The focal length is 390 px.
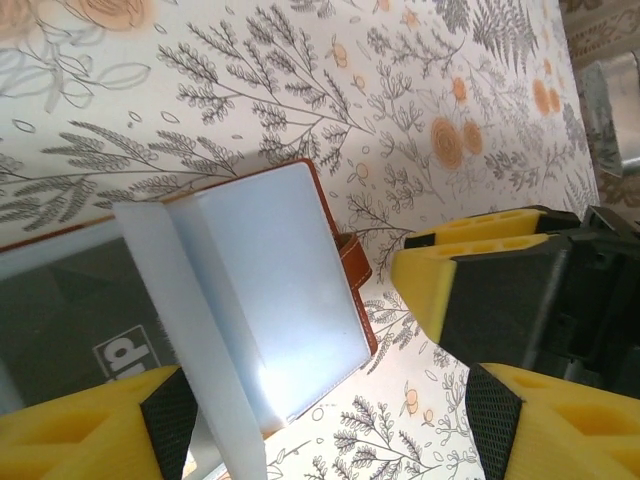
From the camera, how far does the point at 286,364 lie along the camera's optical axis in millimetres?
156

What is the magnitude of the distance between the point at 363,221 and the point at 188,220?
0.343 feet

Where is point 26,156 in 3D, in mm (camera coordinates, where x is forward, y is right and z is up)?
(122, -94, 27)

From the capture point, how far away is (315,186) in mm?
189

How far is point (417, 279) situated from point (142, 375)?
10.9 centimetres

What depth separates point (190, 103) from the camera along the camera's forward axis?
0.524 ft

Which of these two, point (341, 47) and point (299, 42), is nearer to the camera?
point (299, 42)

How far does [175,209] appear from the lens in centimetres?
13.6

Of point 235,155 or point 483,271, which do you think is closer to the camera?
point 483,271

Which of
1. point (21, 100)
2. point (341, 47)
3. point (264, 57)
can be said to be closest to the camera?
point (21, 100)

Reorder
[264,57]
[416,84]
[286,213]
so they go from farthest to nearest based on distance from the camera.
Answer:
[416,84] → [264,57] → [286,213]

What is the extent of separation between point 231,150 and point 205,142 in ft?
0.04

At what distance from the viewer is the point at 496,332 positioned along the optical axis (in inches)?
5.57

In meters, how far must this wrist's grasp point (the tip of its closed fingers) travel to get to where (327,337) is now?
0.07

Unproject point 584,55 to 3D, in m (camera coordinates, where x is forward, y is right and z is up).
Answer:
(0.550, 0.373, 0.264)

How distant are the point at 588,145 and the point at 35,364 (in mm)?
619

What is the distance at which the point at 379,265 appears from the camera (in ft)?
0.72

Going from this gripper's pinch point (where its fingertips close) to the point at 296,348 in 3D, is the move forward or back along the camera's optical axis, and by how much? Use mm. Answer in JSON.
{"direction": "forward", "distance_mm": 65}

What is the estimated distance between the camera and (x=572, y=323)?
0.437ft

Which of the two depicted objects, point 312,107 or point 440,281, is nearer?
point 440,281

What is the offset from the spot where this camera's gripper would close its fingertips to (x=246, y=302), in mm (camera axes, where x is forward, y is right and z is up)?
(57, -31, 11)

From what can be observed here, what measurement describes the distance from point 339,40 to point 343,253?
0.13 metres

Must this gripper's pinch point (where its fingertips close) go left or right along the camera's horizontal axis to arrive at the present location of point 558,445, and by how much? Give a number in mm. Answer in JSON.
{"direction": "right", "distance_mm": 34}

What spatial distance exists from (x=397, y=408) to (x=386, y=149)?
150 mm

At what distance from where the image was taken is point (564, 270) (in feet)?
0.42

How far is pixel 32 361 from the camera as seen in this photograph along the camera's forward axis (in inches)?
4.17

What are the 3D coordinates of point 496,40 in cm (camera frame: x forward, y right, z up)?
(36.3, 16.3, 18.8)
